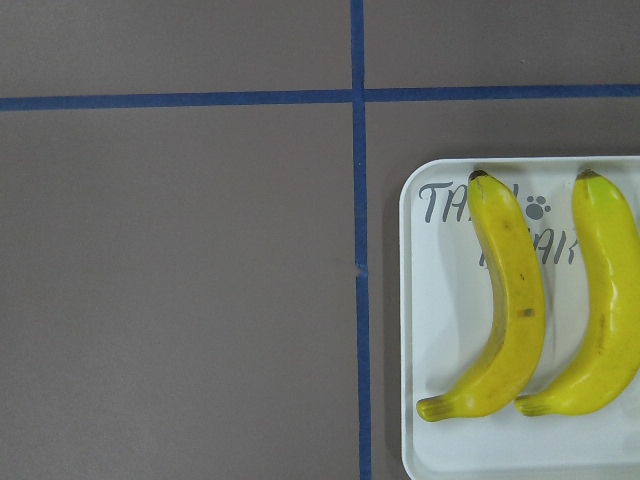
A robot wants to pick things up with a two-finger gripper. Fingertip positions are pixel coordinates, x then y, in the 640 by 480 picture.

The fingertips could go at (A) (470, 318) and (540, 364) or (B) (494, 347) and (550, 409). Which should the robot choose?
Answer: A

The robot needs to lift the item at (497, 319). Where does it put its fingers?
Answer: [[467, 313], [556, 320]]

